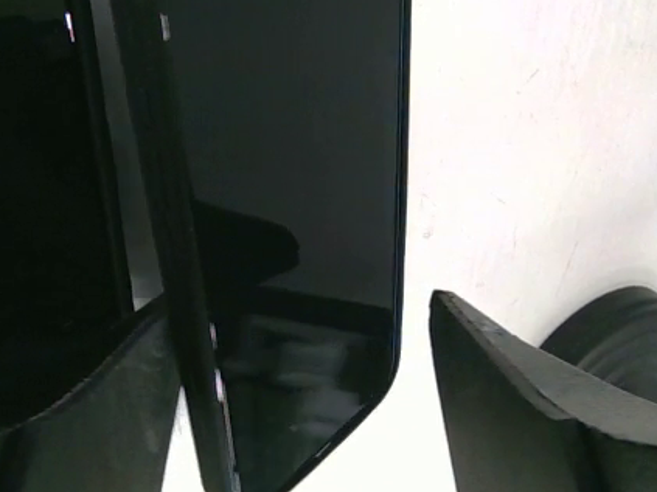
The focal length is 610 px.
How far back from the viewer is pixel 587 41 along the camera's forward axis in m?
0.193

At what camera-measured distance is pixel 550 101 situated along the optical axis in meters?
0.196

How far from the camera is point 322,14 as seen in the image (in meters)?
0.128

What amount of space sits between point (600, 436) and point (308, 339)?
103 millimetres

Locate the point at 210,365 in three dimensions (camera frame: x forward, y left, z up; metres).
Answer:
(0.138, 0.027, -0.027)

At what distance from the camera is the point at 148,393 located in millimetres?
116

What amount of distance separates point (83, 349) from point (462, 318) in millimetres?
71

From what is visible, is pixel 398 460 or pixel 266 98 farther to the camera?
pixel 398 460

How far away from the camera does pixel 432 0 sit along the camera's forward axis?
159mm

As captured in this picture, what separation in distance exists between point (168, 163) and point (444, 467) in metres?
0.198

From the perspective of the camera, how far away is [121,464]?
10.1cm

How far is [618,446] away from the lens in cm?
5.9

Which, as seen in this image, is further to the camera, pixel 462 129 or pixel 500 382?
pixel 462 129

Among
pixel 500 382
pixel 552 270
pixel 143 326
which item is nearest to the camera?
pixel 500 382

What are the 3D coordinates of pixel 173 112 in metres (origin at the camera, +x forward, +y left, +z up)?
(0.113, 0.029, 0.025)

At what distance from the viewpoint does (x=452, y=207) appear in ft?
0.640

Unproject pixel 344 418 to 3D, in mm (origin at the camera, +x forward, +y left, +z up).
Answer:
(184, -5, -52)

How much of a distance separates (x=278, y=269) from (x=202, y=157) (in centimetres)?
3.6

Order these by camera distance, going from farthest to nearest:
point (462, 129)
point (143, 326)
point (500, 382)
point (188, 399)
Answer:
1. point (462, 129)
2. point (188, 399)
3. point (143, 326)
4. point (500, 382)

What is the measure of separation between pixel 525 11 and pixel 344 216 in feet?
0.273

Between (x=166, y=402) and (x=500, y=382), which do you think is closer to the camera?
(x=500, y=382)

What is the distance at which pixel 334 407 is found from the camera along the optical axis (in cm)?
17.9

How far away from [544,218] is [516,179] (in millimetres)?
25
